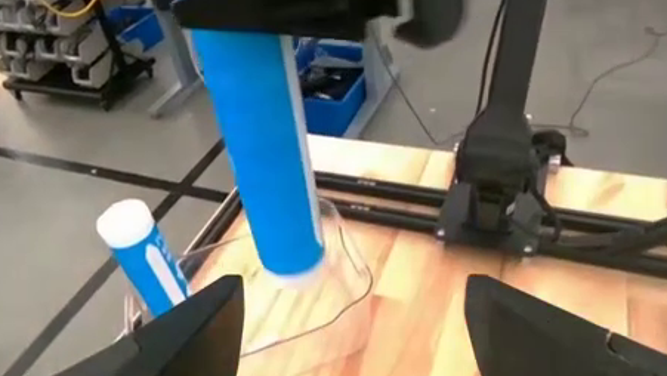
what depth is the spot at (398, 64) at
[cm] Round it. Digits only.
279

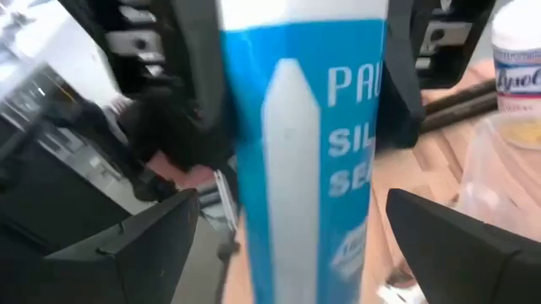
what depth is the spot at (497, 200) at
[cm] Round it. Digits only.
41

